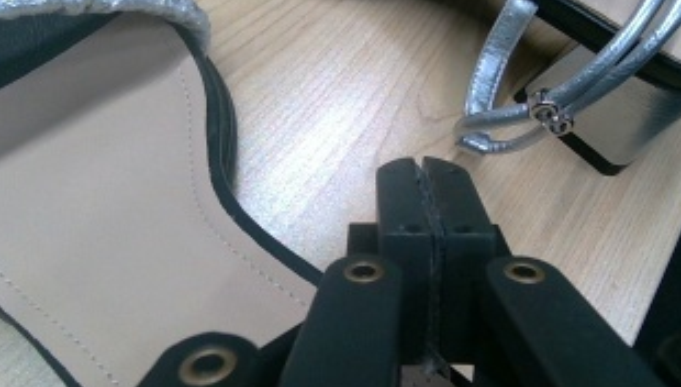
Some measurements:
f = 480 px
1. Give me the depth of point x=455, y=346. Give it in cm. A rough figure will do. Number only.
9
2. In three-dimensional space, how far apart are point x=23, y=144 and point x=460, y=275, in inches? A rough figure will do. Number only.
5
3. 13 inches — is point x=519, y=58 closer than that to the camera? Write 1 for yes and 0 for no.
1
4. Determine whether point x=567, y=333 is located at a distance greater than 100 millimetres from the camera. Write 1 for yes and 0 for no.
0
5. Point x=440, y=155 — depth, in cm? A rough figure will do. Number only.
17
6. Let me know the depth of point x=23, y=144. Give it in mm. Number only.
137
